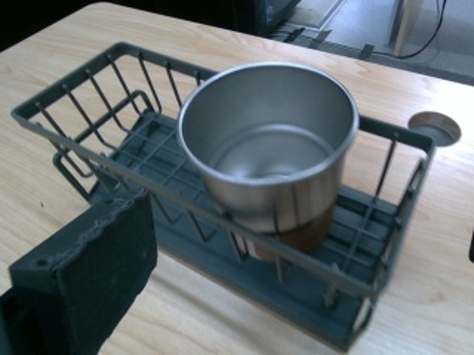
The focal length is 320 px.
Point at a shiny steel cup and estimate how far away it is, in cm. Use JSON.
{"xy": [267, 132], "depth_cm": 18.9}
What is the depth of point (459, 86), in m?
0.35
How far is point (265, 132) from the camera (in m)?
0.19
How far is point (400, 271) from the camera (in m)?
0.23
